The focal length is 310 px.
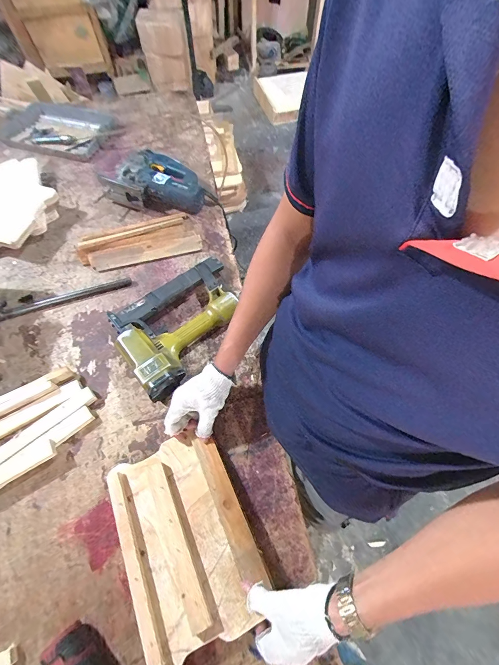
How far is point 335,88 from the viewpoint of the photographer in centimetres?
23.0

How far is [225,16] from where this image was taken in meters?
1.823

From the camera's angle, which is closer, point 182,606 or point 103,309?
point 182,606

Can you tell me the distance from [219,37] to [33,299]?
2061 millimetres

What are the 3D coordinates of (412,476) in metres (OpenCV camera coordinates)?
(0.169, 0.150, 0.323)

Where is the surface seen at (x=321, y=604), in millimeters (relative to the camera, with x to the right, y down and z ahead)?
(85, 320, 365)

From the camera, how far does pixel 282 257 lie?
17.66 inches

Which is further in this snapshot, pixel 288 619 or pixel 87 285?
pixel 87 285

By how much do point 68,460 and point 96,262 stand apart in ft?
1.421

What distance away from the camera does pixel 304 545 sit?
0.493m

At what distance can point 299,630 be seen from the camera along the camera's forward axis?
356 mm

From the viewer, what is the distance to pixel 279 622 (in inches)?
14.75

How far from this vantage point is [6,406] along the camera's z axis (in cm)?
57.1

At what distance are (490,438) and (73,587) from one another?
588 millimetres

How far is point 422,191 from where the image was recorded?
178 mm

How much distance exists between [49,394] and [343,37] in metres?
0.665

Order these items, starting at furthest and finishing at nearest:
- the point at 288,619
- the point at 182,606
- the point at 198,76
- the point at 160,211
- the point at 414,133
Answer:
the point at 198,76 > the point at 160,211 > the point at 182,606 > the point at 288,619 > the point at 414,133

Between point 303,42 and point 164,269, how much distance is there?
7.292 ft

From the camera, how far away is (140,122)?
947 millimetres

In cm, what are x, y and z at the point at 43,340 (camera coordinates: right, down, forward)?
(-43.9, 1.7, 66.0)

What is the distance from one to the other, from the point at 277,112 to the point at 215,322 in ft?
6.095

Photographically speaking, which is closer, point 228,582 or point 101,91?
point 228,582

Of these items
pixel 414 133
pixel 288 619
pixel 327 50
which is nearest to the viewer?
pixel 414 133
